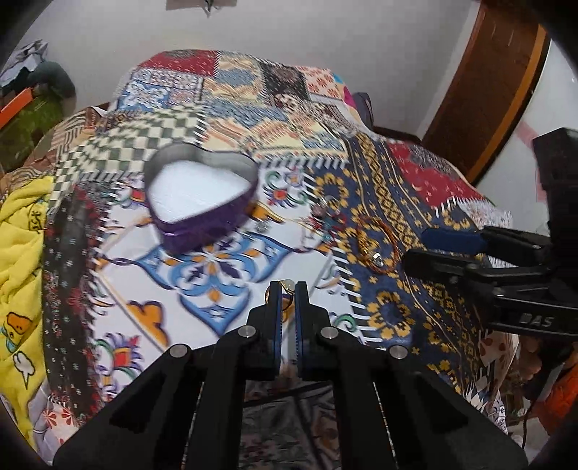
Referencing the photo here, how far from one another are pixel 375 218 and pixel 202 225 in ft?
0.569

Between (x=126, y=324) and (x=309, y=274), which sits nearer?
(x=126, y=324)

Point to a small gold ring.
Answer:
(288, 286)

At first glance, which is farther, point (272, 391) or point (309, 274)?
point (309, 274)

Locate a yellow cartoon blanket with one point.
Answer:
(22, 260)

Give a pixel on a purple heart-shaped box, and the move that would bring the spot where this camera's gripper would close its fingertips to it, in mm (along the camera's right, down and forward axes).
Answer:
[202, 195], offset (-66, -63, 27)

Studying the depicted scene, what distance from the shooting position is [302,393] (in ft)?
0.327

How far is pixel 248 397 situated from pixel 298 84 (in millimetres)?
713

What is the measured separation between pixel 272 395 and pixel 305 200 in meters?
0.170

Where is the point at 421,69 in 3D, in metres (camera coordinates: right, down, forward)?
(1.091, -1.350, 1.218)

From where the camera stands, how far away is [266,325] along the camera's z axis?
0.083 metres

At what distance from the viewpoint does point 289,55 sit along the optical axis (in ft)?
3.491

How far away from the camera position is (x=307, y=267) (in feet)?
0.541

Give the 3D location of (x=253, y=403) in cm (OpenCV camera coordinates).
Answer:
(-2.0, 9.2, 9.3)

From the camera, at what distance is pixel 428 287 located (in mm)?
180

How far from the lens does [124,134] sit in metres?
0.186

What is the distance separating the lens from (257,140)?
224 millimetres

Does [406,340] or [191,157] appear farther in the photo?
[191,157]

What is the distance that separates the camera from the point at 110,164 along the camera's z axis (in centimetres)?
16.7
